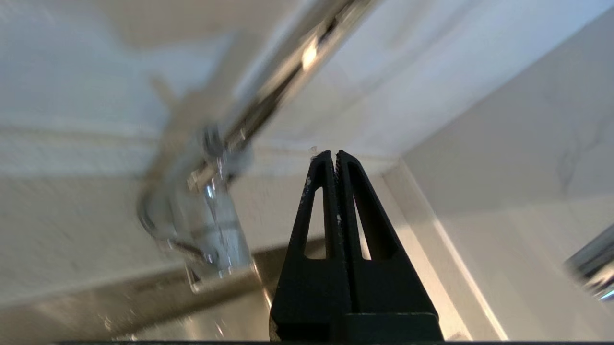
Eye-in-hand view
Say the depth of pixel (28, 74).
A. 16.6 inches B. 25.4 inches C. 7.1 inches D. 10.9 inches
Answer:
C
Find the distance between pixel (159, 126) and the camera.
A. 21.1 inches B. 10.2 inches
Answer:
B
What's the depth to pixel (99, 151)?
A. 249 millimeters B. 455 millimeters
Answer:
A
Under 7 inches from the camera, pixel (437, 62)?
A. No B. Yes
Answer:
A
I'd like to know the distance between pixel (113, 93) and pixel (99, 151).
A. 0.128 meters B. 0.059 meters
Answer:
B
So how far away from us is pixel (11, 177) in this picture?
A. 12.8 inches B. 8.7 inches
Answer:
B
